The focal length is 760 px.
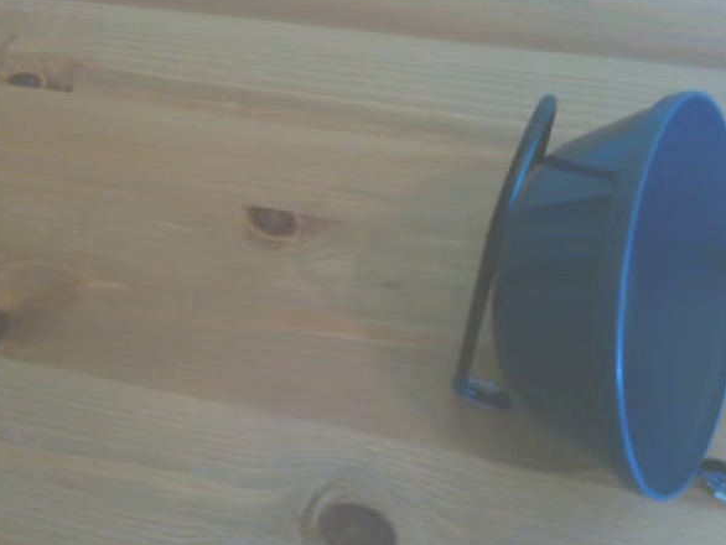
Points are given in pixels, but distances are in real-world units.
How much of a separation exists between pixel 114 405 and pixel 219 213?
97mm

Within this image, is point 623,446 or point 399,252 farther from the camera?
point 399,252

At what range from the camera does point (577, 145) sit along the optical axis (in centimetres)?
23.9

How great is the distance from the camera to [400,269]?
13.11 inches

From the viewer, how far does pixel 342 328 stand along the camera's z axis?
0.324 metres

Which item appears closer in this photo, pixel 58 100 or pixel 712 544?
pixel 712 544

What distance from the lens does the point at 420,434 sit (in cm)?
30.4

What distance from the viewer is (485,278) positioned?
23.1 cm

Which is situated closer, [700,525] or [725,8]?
[700,525]

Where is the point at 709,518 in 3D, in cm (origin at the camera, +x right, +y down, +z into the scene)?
(12.7, 9.1, 28.5)

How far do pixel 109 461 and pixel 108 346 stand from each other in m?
0.050

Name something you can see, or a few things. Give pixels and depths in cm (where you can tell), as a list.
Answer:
- thin black wire stand (480, 300)
- dark teal-blue bowl (618, 295): 19.5 cm

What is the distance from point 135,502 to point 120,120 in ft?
0.606

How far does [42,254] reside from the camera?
1.145 feet

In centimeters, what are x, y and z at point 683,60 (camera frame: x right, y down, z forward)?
(15.0, -10.0, 36.4)

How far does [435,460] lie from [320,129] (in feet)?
0.540

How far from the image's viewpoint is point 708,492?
0.946 ft

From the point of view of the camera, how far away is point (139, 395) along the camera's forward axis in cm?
31.9
